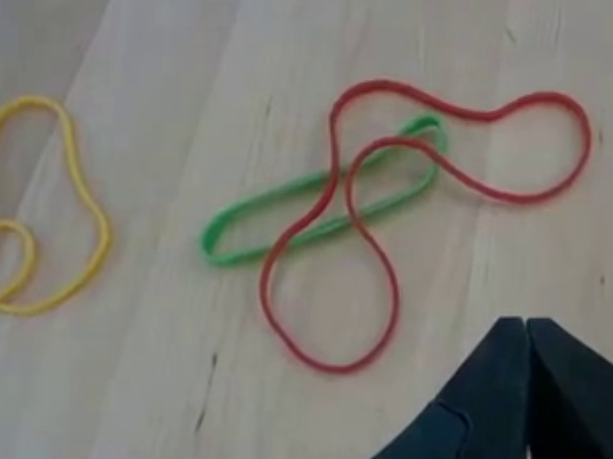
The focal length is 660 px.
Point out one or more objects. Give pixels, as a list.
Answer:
- red band [368, 268]

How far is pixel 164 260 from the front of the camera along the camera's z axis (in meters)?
0.201

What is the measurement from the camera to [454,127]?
0.656 ft

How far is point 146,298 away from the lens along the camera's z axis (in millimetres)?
198

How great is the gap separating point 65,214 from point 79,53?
0.199 feet

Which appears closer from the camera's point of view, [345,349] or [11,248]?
[345,349]

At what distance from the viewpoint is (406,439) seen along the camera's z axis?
65 millimetres

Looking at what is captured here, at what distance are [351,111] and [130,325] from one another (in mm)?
91

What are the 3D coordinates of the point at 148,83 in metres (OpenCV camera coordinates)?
(-0.050, -0.048, 0.229)

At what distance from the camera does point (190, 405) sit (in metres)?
0.182

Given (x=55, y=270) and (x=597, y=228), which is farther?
(x=55, y=270)

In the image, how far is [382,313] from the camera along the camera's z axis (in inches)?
7.13

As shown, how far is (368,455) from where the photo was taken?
0.167m

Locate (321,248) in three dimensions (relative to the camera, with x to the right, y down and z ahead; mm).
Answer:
(5, 6, 193)

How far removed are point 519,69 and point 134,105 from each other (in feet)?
0.411

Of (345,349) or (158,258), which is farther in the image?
(158,258)

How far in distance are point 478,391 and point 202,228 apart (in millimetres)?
140

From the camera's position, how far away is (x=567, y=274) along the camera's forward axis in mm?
174
